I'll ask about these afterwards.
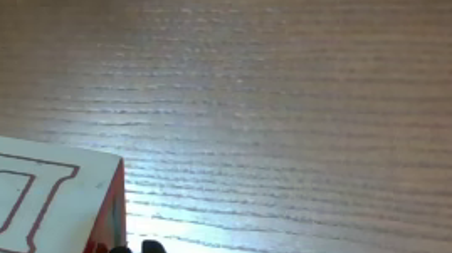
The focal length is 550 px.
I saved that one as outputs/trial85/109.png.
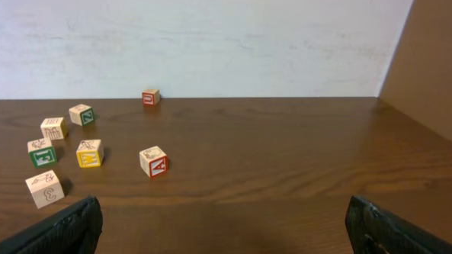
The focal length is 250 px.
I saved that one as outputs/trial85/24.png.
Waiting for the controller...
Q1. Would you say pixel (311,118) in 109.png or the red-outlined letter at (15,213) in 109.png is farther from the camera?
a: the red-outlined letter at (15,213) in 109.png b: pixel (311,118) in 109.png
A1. b

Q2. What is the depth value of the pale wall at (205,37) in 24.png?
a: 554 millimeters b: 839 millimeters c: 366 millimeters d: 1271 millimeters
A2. a

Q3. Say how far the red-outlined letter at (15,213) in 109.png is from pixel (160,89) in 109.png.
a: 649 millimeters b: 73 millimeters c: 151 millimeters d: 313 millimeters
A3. c

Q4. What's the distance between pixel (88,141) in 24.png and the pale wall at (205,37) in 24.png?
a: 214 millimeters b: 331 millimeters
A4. b

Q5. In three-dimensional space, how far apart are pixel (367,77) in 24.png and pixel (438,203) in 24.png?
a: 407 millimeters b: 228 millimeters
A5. a

